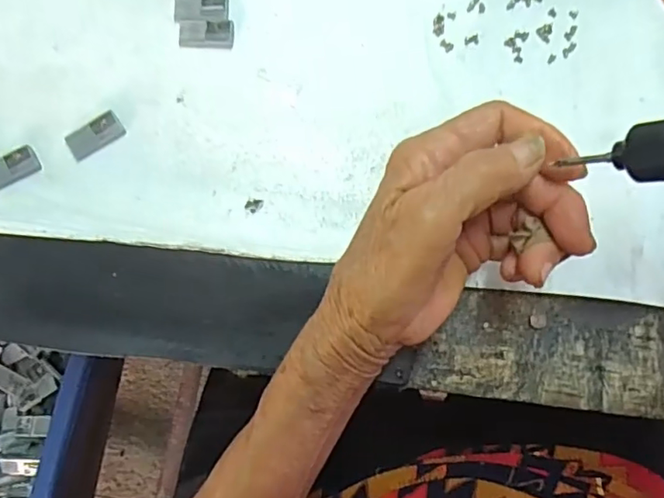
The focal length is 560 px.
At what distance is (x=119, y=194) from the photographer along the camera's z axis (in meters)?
0.276

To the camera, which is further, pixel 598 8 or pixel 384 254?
pixel 598 8

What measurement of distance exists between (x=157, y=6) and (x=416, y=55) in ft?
0.453

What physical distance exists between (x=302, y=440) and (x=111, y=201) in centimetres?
14.7

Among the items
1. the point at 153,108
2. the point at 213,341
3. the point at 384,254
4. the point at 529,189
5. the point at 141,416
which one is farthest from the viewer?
the point at 141,416

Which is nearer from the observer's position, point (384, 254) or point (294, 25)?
point (384, 254)

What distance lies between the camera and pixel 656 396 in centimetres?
27.7

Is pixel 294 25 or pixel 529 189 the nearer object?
pixel 529 189

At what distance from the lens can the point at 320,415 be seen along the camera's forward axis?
0.225 m

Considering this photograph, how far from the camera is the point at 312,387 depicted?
0.712 feet

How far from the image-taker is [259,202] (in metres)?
0.281

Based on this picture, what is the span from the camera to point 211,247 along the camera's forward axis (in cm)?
26.3

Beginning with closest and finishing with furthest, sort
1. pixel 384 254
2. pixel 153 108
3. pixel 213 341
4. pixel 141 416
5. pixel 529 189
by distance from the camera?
pixel 384 254 < pixel 529 189 < pixel 213 341 < pixel 153 108 < pixel 141 416

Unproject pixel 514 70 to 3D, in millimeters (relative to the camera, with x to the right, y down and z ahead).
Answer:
(95, -93, 294)

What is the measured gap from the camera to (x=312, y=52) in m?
0.296

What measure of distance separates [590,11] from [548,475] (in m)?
0.261

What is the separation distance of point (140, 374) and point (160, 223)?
2.330ft

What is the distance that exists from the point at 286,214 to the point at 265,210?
0.035 ft

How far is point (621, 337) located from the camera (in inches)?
11.03

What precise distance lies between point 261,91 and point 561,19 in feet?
0.538

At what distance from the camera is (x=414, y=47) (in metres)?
0.295

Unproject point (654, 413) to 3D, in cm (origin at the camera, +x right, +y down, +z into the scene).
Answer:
(15.7, 8.0, 27.6)

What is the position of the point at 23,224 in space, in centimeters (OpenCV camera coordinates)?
(-14.5, -1.1, 26.4)
